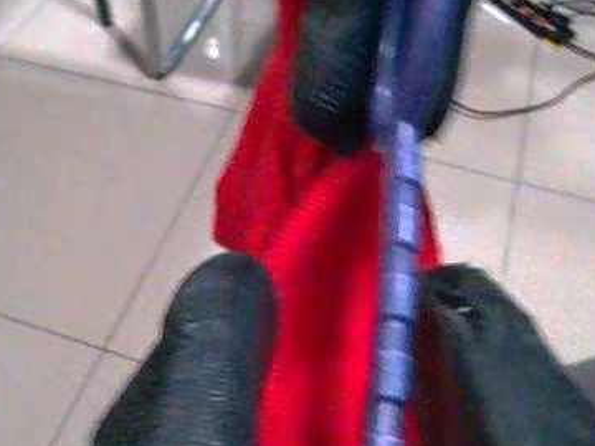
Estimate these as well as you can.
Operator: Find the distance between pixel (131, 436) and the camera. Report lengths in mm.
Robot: 62 mm
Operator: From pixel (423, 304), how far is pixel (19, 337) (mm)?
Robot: 994 mm
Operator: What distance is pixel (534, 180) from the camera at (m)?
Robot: 1.202 m
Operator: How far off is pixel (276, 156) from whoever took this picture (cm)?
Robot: 16.3 cm
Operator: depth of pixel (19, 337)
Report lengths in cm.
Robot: 97.3 cm
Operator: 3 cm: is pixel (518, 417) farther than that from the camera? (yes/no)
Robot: Yes
